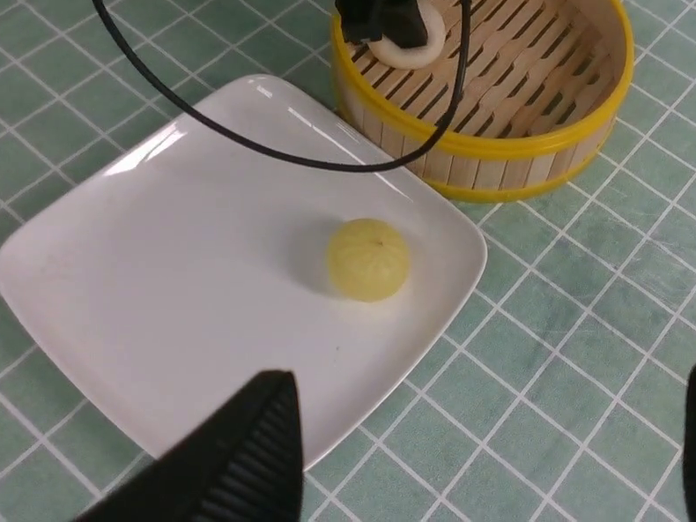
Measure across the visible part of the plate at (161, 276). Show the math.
Actual size ≈ 21.5 cm
Edges: (103, 412), (341, 174)
Size in pixels = √((341 - 103)² + (412 - 174)²) = 337 px
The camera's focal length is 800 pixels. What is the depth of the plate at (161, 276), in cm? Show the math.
Distance from the camera = focal length × actual size / size in pixels = 800 × 21.5 / 337 = 51.0 cm
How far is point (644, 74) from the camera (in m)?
0.67
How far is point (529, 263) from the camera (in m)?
0.56
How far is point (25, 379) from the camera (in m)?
0.47
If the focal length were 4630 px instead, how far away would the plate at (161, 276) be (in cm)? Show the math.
Distance from the camera = focal length × actual size / size in pixels = 4630 × 21.5 / 337 = 295.4 cm
